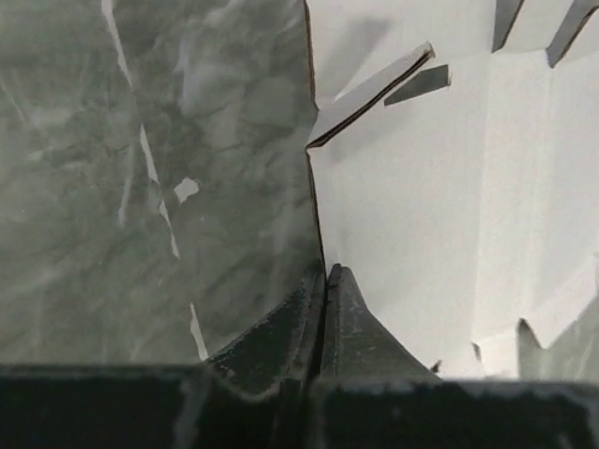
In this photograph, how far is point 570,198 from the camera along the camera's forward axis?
0.25 meters

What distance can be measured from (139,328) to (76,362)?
19 millimetres

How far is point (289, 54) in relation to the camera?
7.34 inches

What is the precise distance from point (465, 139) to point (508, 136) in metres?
0.03

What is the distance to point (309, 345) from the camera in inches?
3.54

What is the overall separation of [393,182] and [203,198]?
0.209ft

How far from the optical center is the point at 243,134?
0.18m

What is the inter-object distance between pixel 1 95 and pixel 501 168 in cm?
18.3

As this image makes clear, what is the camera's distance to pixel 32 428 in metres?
0.03

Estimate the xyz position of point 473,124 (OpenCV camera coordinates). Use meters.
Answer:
(0.069, -0.040, 0.204)

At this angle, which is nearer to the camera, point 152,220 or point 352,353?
point 352,353

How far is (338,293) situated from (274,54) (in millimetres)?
102

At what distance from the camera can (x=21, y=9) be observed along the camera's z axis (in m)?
0.15

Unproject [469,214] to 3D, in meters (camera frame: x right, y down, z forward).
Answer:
(0.071, -0.004, 0.216)

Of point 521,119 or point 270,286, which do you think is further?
point 521,119

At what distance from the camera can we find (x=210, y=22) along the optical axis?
0.568 feet

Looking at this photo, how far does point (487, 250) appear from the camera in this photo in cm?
22.7

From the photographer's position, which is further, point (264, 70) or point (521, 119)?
point (521, 119)

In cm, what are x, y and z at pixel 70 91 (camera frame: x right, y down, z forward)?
(-6.5, -3.8, 15.7)

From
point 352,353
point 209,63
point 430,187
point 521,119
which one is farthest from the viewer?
point 521,119

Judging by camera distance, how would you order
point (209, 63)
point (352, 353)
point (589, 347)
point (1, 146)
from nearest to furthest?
point (352, 353) → point (1, 146) → point (209, 63) → point (589, 347)

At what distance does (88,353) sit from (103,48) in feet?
0.30

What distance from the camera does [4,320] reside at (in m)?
0.15
